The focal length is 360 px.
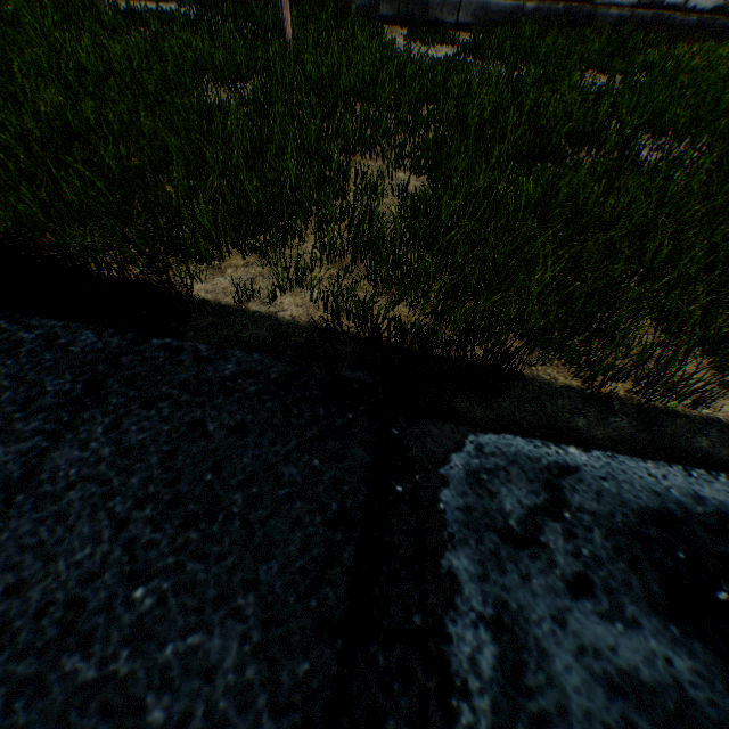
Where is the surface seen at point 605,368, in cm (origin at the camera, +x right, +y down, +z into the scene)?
(206, 3, 312)

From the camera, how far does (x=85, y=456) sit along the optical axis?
6.82 feet

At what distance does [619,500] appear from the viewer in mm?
2457

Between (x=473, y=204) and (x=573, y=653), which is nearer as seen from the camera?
(x=573, y=653)

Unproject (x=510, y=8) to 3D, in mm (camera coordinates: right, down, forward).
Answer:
(4339, -10551, 10805)

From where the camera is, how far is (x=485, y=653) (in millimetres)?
1758

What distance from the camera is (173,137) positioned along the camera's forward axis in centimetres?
552

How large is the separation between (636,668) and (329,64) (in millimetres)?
9667

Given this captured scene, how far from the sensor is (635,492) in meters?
2.52

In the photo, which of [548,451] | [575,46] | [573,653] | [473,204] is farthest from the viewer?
[575,46]

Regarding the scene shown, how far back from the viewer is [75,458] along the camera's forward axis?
2.07m

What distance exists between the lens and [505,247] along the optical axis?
4152mm

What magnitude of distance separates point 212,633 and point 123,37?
1152 centimetres

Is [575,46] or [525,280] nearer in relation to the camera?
[525,280]

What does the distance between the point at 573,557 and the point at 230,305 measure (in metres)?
3.56

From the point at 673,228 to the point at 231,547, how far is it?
553 cm

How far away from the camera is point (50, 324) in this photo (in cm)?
266

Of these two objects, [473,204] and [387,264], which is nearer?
[387,264]

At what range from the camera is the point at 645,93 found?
789 cm

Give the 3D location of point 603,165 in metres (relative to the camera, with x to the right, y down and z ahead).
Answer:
(3.85, -3.21, 5.89)

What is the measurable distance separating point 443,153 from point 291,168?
7.80ft

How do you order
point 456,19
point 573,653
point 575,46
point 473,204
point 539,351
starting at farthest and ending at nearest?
point 456,19 > point 575,46 > point 473,204 > point 539,351 > point 573,653

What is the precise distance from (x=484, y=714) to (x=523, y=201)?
4662 mm
